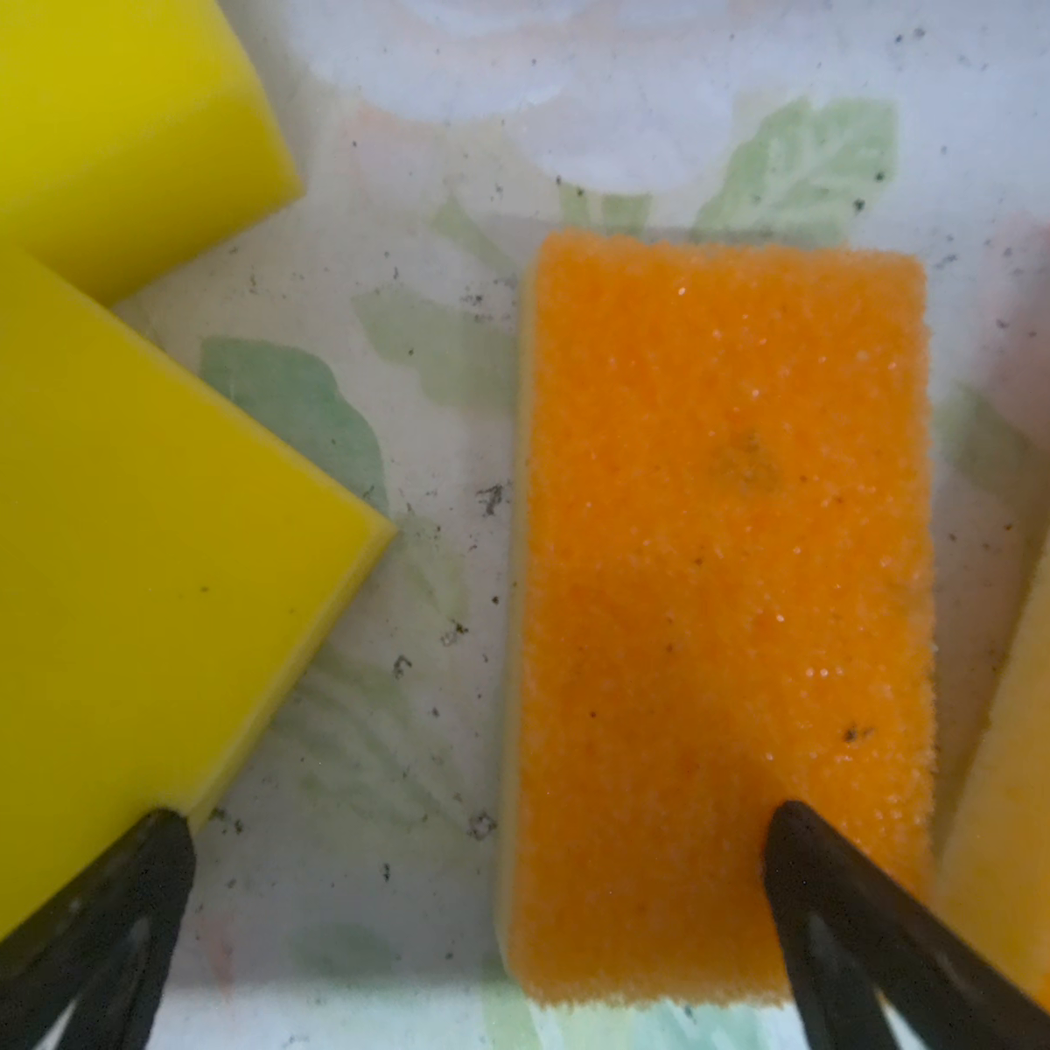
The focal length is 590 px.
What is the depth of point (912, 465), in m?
0.10
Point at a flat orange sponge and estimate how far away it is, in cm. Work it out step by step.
Location: (725, 591)
Edge pixels: (516, 616), (931, 628)
Size in pixels = sqrt((931 - 516)^2 + (628 - 616)^2) = 415 px
Real size ≈ 6.8 cm
Depth = focal length * real size / size in pixels = 590 * 6.8 / 415 = 9.7 cm
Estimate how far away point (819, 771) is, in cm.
9.4
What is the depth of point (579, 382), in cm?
9.6
